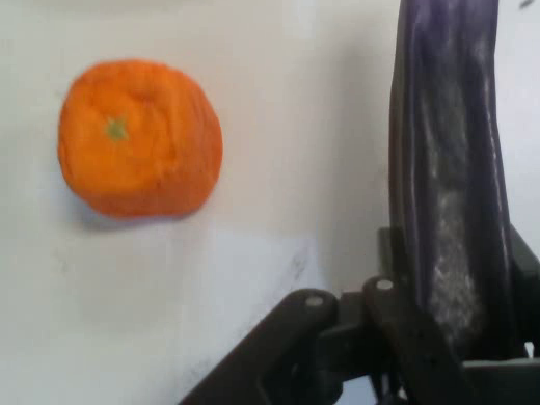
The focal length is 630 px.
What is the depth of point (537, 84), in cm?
29.0
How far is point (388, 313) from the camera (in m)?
0.122
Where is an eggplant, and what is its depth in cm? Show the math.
Location: (449, 201)
Edges: (390, 135), (496, 130)
Apparent size = sqrt((496 - 390)^2 + (135 - 130)^2) = 106 px
Physical size ≈ 2.9 cm
Depth = focal length * physical size / apparent size = 630 * 2.9 / 106 = 17.2 cm
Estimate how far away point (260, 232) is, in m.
0.272
